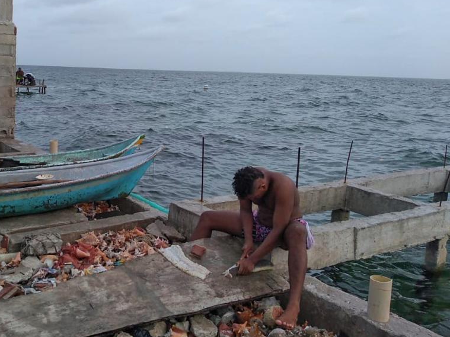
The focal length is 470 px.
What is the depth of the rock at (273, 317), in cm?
404.3
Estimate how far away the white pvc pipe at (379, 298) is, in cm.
369.7
